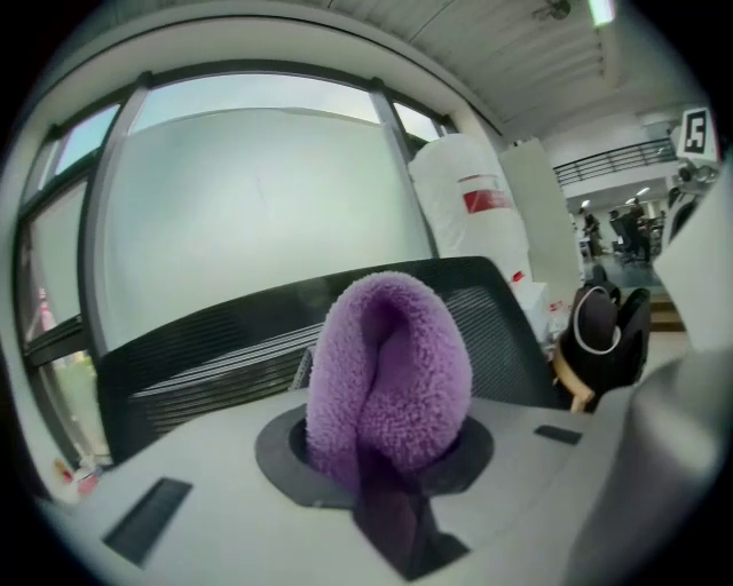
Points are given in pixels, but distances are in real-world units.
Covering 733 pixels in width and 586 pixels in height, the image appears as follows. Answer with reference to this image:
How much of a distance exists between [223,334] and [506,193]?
0.679 m

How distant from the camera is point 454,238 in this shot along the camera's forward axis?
458 mm

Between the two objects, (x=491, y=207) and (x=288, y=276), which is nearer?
(x=491, y=207)

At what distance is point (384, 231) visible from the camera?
913 mm

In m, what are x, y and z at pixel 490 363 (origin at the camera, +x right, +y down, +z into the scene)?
(0.140, 0.081, 0.167)

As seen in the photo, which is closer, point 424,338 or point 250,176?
point 424,338

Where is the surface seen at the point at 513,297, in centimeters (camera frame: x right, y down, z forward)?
(21.4, 0.6, 21.2)

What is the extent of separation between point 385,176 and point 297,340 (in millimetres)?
1114

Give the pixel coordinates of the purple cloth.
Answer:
[384, 383]

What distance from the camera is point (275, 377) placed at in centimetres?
11.2

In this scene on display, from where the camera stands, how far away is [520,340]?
0.618 feet

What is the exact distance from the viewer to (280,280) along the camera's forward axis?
653 millimetres

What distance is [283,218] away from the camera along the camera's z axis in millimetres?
660

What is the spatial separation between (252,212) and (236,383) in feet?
2.445

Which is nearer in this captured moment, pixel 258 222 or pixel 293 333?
pixel 293 333

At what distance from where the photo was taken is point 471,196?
394mm

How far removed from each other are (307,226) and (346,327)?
76.7cm

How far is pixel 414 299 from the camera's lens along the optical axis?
2.63 inches
